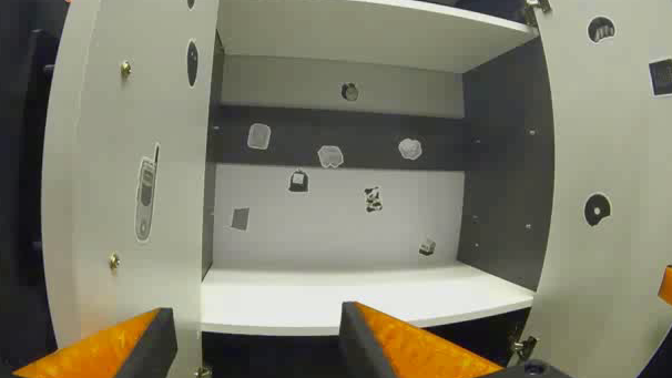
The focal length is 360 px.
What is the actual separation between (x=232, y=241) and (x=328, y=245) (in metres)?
0.188

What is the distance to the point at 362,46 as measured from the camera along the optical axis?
59.5 centimetres

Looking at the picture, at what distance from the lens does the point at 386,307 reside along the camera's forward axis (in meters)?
0.460

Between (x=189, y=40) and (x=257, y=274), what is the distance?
468 mm

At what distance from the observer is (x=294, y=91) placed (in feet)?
2.135

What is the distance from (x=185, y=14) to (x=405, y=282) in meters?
0.544

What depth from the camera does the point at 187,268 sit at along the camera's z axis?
0.963 ft

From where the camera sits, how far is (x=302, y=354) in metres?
0.592

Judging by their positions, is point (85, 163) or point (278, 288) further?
point (278, 288)

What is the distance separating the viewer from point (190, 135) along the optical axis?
277 mm

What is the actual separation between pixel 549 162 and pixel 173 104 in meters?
0.499

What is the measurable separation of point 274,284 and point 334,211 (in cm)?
21.2

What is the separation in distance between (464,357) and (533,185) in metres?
0.483

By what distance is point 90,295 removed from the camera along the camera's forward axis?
0.355 feet

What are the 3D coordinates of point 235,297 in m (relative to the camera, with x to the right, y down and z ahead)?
(-0.132, 0.176, 0.462)

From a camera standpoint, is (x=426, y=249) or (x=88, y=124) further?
(x=426, y=249)

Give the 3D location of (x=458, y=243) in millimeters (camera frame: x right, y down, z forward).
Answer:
(271, 138, 740)

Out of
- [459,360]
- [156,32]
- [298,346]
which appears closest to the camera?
[459,360]

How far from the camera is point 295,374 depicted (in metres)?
0.525

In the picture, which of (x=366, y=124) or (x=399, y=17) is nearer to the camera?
(x=399, y=17)

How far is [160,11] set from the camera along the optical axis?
0.161 metres

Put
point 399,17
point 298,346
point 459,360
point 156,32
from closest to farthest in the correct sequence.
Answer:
point 459,360 < point 156,32 < point 399,17 < point 298,346

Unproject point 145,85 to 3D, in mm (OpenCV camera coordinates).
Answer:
(-98, -60, 158)
